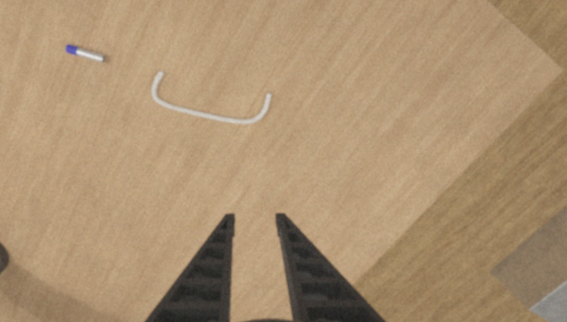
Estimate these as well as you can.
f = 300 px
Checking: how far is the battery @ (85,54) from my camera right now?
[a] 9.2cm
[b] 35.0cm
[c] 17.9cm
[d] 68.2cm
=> [b] 35.0cm
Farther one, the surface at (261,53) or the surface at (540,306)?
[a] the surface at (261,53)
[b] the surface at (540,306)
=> [b] the surface at (540,306)
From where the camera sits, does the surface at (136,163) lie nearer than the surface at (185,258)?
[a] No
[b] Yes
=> [b] Yes
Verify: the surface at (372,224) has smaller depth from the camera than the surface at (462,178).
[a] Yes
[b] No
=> [a] Yes
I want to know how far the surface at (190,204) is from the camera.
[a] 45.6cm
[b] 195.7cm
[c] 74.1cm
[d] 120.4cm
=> [a] 45.6cm
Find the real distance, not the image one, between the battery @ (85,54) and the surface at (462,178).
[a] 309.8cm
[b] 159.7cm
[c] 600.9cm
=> [b] 159.7cm
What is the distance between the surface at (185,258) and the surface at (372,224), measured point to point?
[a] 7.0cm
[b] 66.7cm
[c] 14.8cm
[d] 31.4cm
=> [d] 31.4cm
